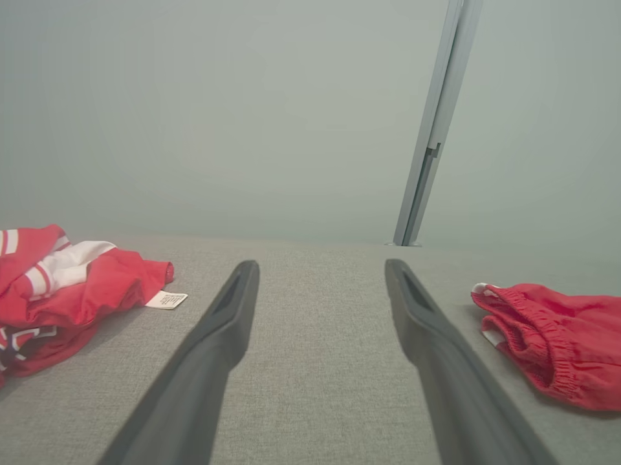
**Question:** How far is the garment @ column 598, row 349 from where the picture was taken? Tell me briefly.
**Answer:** The depth of the garment @ column 598, row 349 is 236 millimetres.

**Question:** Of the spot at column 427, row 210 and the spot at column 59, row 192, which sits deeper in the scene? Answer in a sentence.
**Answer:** Of the spot at column 427, row 210 and the spot at column 59, row 192, the more remote from the camera is the spot at column 427, row 210.

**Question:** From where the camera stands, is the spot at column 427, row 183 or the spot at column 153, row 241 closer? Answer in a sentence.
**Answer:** From the camera's viewpoint, the closer of the spot at column 427, row 183 and the spot at column 153, row 241 is the spot at column 153, row 241.

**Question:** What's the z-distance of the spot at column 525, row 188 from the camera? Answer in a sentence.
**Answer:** The camera sees the spot at column 525, row 188 at a depth of 784 millimetres.

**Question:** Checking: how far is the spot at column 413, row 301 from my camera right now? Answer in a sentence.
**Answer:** The spot at column 413, row 301 is at a depth of 81 millimetres.

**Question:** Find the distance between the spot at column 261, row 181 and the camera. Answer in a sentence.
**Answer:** The distance between the lens and the spot at column 261, row 181 is 704 millimetres.

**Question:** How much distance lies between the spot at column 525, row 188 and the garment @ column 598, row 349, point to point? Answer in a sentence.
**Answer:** The vector from the spot at column 525, row 188 to the garment @ column 598, row 349 has a length of 666 millimetres.

